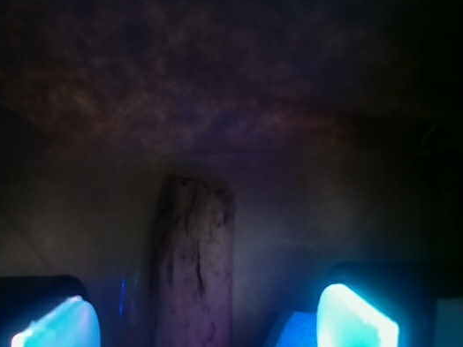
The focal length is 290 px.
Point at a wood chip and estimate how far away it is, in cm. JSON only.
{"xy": [191, 285], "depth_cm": 7.3}
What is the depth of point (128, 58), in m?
0.069
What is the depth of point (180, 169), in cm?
9.1
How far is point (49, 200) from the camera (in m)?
0.090
